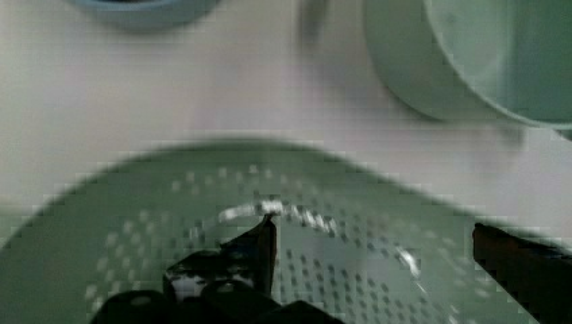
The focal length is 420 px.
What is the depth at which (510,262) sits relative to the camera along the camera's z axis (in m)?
0.15

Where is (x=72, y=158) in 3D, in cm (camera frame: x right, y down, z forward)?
(-12.1, 0.1, 23.0)

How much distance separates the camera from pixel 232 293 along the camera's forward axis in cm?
9.9

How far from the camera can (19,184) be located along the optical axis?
23.0 centimetres

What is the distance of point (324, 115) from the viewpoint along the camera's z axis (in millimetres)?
241

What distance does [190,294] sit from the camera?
10.3 centimetres

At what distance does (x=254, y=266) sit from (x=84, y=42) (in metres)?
0.18

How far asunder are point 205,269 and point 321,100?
150 millimetres

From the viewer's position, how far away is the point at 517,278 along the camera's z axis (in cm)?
14.2

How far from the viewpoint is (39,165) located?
231mm

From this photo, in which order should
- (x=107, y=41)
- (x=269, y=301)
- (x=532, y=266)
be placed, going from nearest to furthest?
(x=269, y=301)
(x=532, y=266)
(x=107, y=41)

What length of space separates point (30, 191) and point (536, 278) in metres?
0.24

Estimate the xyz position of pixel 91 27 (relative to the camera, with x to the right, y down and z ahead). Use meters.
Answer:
(-0.112, -0.072, 0.233)

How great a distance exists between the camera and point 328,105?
241mm

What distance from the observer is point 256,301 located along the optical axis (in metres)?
0.10

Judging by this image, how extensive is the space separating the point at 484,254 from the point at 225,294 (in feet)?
0.33

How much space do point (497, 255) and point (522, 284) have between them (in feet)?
0.04

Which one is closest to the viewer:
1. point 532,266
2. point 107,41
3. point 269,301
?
point 269,301

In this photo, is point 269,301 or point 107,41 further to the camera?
point 107,41

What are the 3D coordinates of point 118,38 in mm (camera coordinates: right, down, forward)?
(-97, -66, 231)

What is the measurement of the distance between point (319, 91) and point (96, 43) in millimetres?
127

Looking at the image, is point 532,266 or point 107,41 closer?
point 532,266
